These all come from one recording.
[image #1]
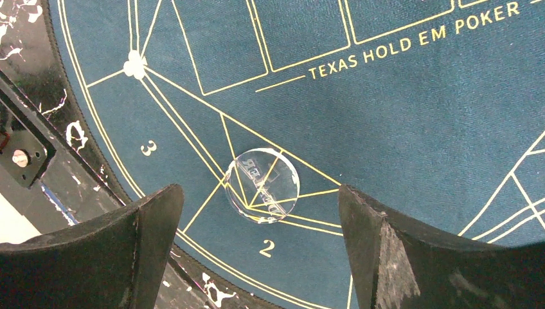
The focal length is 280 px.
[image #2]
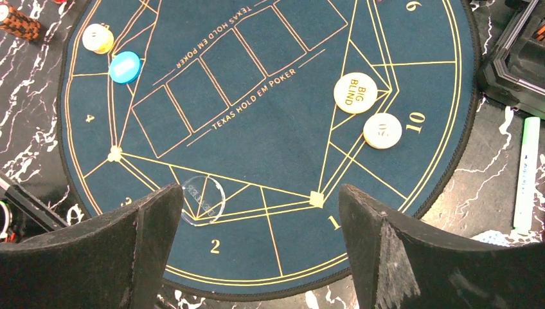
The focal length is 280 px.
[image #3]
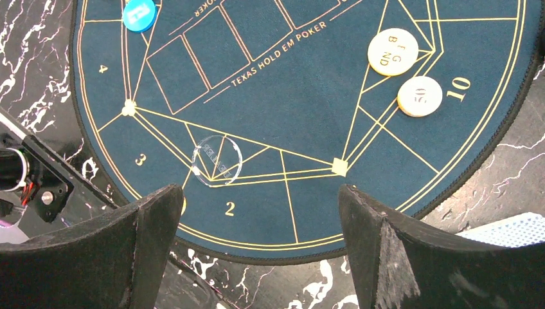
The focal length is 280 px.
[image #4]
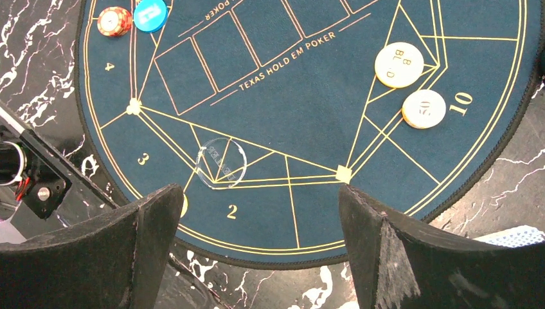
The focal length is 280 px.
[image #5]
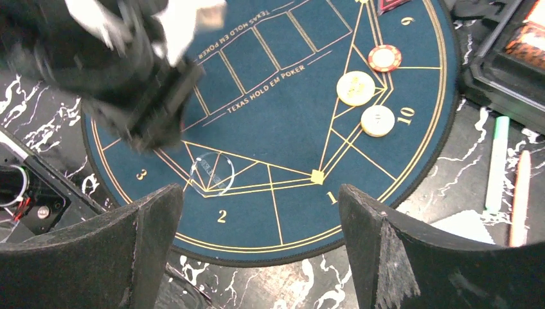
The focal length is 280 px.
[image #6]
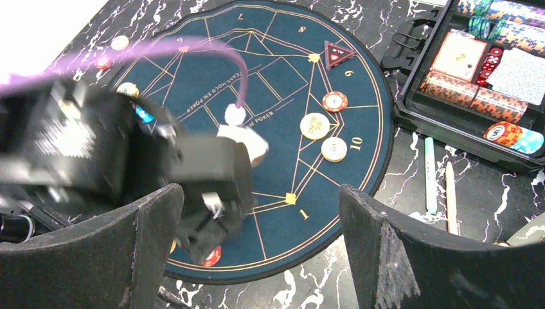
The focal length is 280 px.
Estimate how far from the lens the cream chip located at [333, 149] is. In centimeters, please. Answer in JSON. {"result_cm": 45.5}
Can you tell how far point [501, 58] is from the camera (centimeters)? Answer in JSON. {"result_cm": 46.6}
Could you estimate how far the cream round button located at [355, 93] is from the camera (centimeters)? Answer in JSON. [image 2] {"result_cm": 33.2}
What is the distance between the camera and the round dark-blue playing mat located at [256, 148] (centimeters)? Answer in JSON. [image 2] {"result_cm": 35.4}
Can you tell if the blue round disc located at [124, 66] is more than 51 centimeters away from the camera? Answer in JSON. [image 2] {"result": false}
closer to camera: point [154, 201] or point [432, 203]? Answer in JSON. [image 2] {"result": "point [154, 201]"}
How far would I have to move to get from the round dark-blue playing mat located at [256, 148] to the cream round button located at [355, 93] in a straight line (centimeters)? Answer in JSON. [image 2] {"result_cm": 13.7}
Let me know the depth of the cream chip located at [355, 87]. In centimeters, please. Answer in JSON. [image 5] {"result_cm": 38.6}
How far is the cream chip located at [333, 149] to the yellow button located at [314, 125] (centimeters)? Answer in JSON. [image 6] {"result_cm": 5.7}
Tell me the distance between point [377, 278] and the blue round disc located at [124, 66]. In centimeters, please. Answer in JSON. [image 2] {"result_cm": 43.8}
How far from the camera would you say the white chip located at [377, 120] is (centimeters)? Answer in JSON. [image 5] {"result_cm": 36.3}
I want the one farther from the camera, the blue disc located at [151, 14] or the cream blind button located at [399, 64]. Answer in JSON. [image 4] {"result": "blue disc"}
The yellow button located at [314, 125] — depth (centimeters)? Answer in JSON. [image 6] {"result_cm": 48.5}
